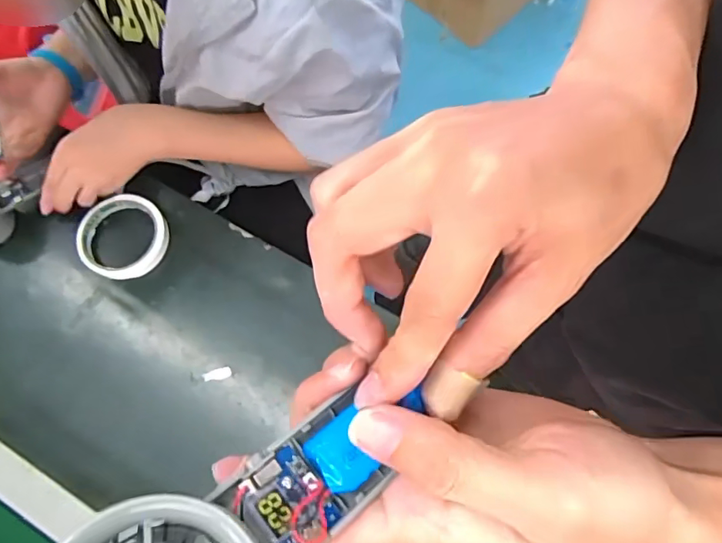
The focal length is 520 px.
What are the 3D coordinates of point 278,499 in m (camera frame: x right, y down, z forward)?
(-0.024, 0.067, 0.153)

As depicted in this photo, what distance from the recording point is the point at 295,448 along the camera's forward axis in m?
0.17

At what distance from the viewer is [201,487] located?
18.81 inches

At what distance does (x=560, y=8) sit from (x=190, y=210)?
1464 millimetres

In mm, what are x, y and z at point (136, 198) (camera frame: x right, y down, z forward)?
(-244, -80, 565)

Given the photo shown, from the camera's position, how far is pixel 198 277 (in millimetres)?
554

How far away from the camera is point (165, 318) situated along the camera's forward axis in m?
0.54

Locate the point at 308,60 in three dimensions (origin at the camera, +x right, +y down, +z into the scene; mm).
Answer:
(-45, -178, 439)

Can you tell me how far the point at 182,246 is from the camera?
56.3 cm

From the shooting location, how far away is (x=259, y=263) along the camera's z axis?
56.0 centimetres

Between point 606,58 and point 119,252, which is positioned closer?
point 606,58

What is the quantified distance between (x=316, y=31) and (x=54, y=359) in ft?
1.34

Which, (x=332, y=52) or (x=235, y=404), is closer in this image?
(x=332, y=52)

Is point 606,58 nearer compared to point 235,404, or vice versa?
point 606,58

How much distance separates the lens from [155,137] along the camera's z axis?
1.739ft

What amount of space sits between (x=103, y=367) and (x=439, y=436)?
0.47 metres

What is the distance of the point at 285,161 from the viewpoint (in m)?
0.60

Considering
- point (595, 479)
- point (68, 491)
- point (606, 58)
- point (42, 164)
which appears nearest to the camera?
point (595, 479)

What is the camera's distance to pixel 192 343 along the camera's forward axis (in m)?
0.53

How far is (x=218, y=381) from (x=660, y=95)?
452 millimetres

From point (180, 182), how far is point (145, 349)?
258 mm

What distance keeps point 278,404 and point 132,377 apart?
15.1 centimetres

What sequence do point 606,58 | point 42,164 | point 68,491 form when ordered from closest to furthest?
point 606,58 < point 68,491 < point 42,164
